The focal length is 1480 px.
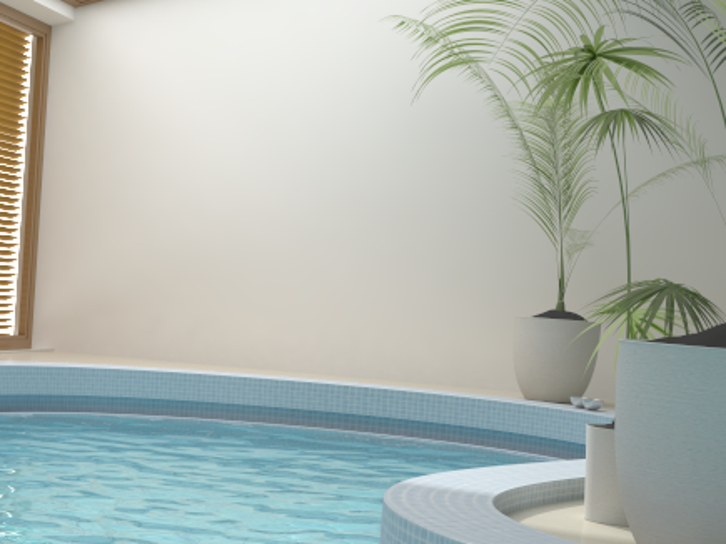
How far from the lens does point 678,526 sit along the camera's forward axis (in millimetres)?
4114

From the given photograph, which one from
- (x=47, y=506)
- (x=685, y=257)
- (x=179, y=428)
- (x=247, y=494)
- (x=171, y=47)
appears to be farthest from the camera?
(x=171, y=47)

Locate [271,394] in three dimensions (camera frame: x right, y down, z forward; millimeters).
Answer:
(-659, 882, 10631)

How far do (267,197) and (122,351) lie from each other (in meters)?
1.95

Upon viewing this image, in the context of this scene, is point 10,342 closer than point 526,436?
No

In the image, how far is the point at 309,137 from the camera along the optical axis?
1315 centimetres

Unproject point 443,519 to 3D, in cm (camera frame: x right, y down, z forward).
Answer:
(23, 73, 435)

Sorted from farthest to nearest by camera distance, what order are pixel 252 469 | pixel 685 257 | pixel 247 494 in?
pixel 685 257 → pixel 252 469 → pixel 247 494

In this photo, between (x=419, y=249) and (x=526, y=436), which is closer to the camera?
(x=526, y=436)

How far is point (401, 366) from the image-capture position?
1292 cm

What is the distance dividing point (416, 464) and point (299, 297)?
14.7ft

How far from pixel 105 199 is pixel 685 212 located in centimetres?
506

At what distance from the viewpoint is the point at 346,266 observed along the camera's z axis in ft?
42.8

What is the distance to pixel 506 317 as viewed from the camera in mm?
12765

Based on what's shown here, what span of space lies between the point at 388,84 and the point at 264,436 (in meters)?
4.32

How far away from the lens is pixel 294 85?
13190 millimetres

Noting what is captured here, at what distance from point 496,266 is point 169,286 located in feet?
9.62

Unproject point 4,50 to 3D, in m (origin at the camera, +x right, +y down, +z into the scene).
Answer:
(-3.24, -2.01, 13.30)

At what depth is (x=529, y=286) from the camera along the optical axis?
41.8 feet

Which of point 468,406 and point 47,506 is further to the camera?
point 468,406

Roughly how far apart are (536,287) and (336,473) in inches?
197

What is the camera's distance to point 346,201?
1307cm

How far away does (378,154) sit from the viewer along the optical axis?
13.0 metres
